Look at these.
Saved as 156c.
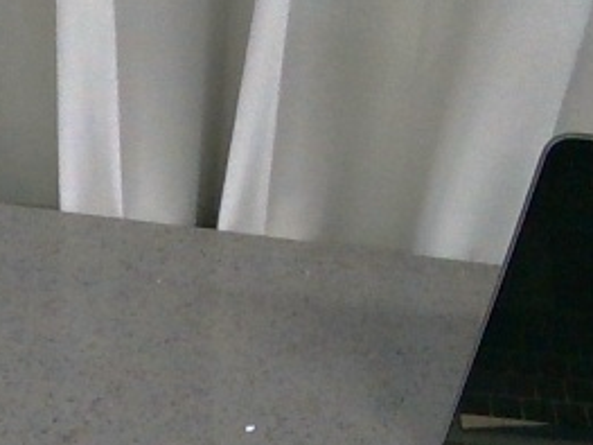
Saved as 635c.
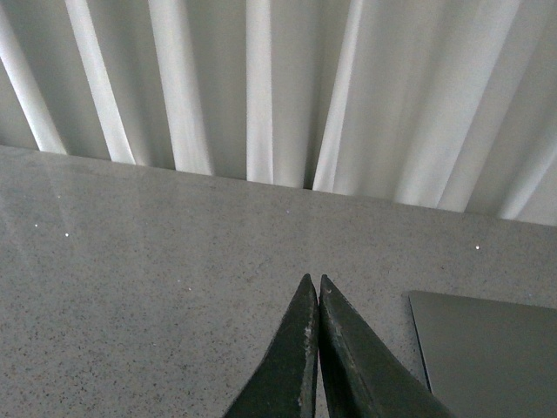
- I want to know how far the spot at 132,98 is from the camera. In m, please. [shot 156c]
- 0.638 m.
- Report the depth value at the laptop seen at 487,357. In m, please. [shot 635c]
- 0.379 m.
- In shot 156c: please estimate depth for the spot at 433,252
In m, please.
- 0.732 m.
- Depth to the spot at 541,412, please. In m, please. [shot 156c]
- 0.490 m.
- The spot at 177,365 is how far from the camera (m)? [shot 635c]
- 0.352 m.
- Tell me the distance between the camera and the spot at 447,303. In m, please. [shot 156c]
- 0.666 m.
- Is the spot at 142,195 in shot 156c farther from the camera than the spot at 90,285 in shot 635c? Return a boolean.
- True
